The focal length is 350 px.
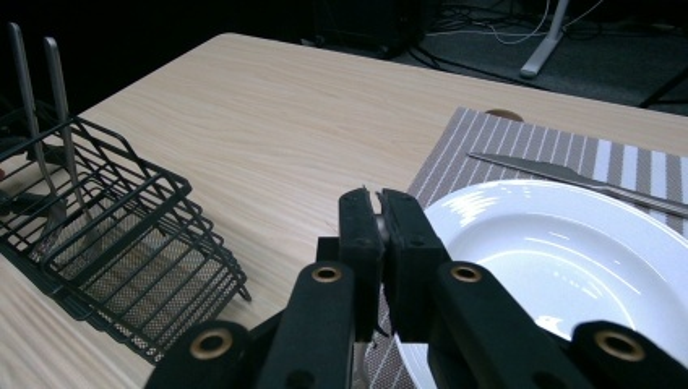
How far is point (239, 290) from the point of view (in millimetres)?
281

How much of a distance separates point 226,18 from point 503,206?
1.523 m

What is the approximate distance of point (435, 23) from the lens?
2009 mm

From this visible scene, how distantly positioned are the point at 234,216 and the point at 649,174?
0.397 meters

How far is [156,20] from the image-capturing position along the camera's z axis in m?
1.214

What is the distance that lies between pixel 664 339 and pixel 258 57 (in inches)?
23.56

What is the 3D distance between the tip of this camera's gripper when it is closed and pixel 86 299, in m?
0.147

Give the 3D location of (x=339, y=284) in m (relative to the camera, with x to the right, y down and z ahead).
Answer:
(-0.001, 0.017, 0.067)

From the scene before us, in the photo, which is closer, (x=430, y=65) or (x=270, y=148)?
(x=270, y=148)

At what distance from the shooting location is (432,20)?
1.875 meters

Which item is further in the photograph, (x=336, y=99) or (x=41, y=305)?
(x=336, y=99)

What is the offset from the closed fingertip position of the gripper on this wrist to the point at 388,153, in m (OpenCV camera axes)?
(0.041, -0.052, 0.277)

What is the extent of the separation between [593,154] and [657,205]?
76 mm

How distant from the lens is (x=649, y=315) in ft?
0.758

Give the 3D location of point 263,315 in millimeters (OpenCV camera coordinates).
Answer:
(-62, 95, 275)

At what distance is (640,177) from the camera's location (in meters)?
0.326

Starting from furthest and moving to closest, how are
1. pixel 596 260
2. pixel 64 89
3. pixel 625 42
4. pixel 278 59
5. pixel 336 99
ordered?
1. pixel 625 42
2. pixel 278 59
3. pixel 336 99
4. pixel 596 260
5. pixel 64 89

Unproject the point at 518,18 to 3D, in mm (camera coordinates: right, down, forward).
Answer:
(971, -975, 1943)

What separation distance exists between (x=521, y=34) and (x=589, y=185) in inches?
72.60

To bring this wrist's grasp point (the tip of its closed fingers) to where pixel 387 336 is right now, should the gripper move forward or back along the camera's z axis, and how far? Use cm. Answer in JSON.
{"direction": "forward", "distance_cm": 14.0}

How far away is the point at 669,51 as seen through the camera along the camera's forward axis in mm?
1580

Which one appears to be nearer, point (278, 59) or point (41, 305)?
point (41, 305)

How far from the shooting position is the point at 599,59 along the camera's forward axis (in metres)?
1.590

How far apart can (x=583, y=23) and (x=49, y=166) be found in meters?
2.322

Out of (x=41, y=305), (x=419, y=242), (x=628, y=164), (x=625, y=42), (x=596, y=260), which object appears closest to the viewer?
(x=419, y=242)

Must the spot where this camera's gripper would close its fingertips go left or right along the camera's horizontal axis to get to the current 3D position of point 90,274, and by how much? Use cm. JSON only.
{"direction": "left", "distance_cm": 12.6}

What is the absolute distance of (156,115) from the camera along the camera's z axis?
1.626ft
